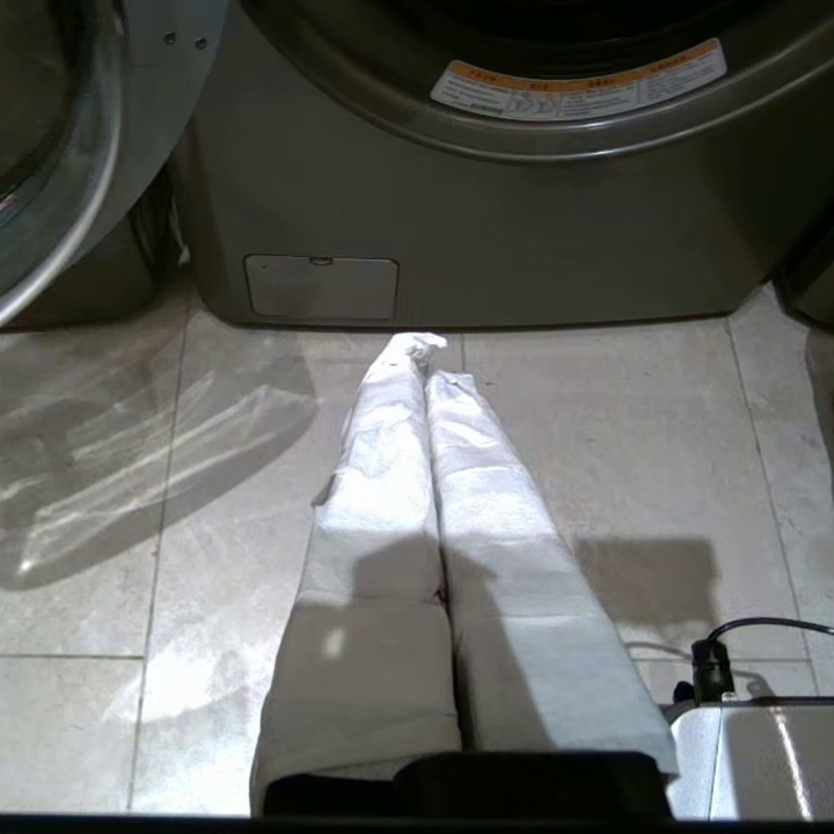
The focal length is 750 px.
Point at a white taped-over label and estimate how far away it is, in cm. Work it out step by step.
Pixel: (504, 96)
Edges: (431, 97), (725, 72)
Size in pixels = sqrt((725 - 431)^2 + (97 - 72)^2) = 295 px
True size: about 24.4 cm
Distance from the camera = focal length * true size / size in pixels = 750 * 24.4 / 295 = 62.0 cm
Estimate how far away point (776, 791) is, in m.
0.464
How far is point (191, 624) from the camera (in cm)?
75.0
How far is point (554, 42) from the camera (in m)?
0.594
